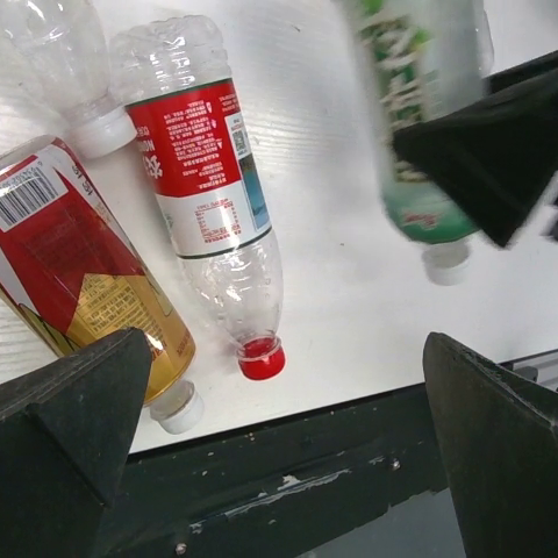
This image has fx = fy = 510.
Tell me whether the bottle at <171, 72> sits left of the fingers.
yes
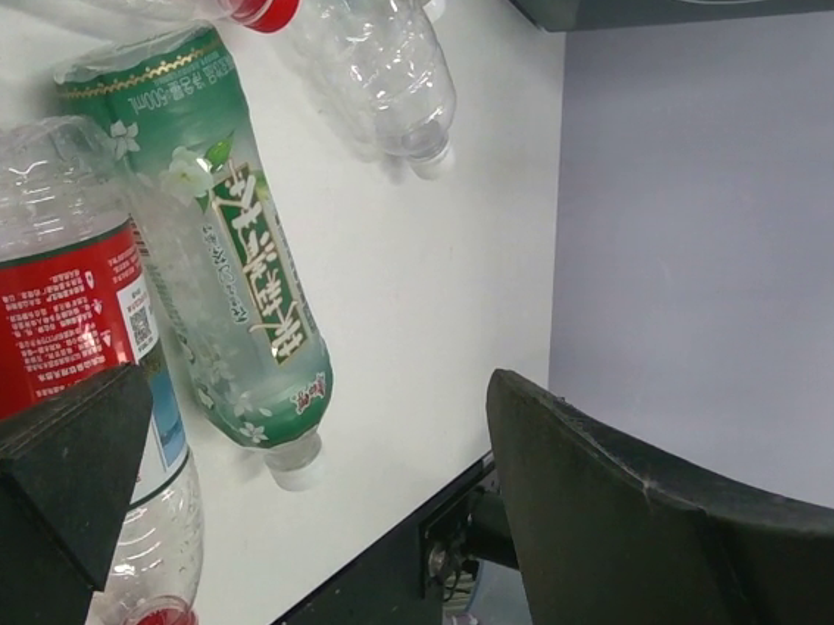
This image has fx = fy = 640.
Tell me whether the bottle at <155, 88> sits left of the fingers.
yes
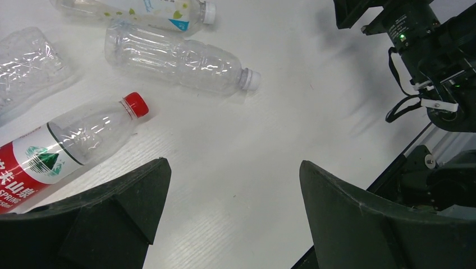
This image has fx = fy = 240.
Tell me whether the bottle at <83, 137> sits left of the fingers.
yes
